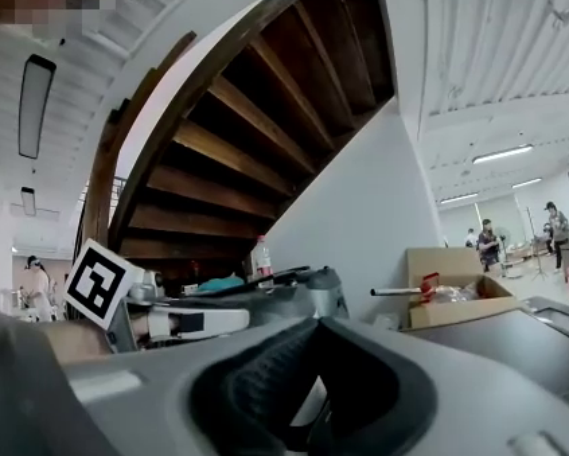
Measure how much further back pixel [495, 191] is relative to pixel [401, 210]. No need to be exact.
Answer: 1.9 metres
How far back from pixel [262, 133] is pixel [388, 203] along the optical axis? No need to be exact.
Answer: 0.4 metres
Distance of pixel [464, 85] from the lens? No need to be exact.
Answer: 1.3 metres
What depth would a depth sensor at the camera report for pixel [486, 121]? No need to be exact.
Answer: 1.6 metres
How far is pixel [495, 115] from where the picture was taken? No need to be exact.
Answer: 1.4 metres
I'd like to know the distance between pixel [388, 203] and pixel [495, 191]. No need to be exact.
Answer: 4.9 metres
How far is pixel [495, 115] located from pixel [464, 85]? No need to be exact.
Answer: 0.7 metres
